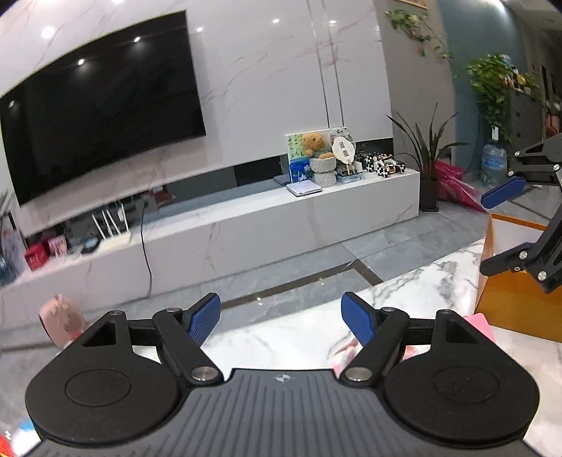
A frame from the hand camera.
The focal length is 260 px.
Q1. The long white TV bench at pixel column 246, row 218 vs the marble table at pixel column 302, row 334: how much deeper into the scene is the first?
A1. 72.2 cm

Q2. From the camera's point of view, is the point at column 158, row 46 or the point at column 471, row 103 farther away?
A2. the point at column 471, row 103

Q3. What's the depth to the point at column 376, row 108?
A3. 128.8 cm

Q4. depth of the point at column 118, row 160
A4. 95.1 cm

Q5. Guess how far the point at column 207, row 103 is from the lens.
A5. 105.7 cm

Q6. Tell me the distance from the viewpoint to the point at column 131, row 222.
A6. 114.3 cm

